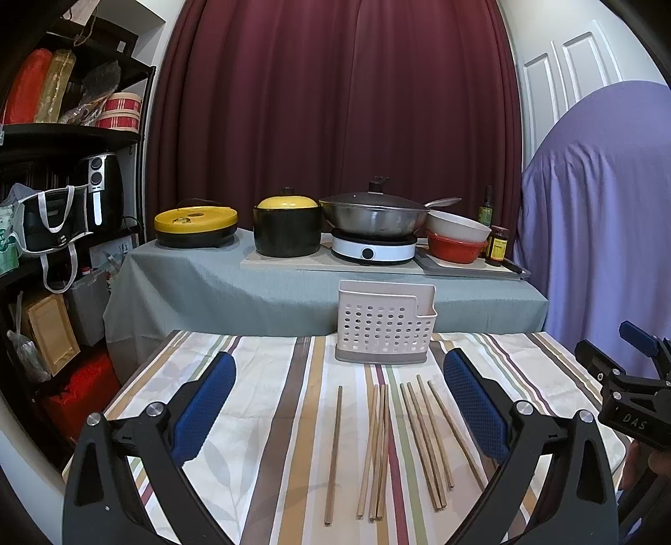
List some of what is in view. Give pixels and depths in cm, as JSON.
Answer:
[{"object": "striped tablecloth", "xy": [260, 419], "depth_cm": 32.4}, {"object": "beige perforated utensil holder", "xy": [385, 328], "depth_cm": 45.3}, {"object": "yellow-lidded pan", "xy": [195, 222], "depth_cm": 65.4}, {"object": "black pot", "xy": [287, 229], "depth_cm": 70.1}, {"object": "grey-clothed counter", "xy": [210, 285], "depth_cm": 61.2}, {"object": "hotplate", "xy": [386, 251], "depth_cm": 65.9}]

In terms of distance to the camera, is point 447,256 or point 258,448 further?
point 447,256

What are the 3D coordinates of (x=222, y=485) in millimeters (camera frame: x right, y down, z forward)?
(-139, 242, 209)

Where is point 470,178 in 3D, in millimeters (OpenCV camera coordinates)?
(607, -478, 1006)

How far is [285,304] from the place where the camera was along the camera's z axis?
611 millimetres

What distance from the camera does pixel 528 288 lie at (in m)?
0.662

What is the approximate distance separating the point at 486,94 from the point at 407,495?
4.463ft

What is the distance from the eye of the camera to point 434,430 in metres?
0.313

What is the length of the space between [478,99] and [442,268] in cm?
88.6

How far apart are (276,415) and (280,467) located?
0.095m

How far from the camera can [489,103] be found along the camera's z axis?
77.9 centimetres

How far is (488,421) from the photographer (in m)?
0.069

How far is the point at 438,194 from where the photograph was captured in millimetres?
1043

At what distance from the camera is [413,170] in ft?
3.286

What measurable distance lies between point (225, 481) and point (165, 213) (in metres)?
0.847

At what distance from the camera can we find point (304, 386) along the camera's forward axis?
40.9cm

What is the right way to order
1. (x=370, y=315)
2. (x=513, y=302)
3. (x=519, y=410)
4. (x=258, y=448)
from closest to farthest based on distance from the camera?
1. (x=519, y=410)
2. (x=258, y=448)
3. (x=370, y=315)
4. (x=513, y=302)

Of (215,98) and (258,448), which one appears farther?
(215,98)
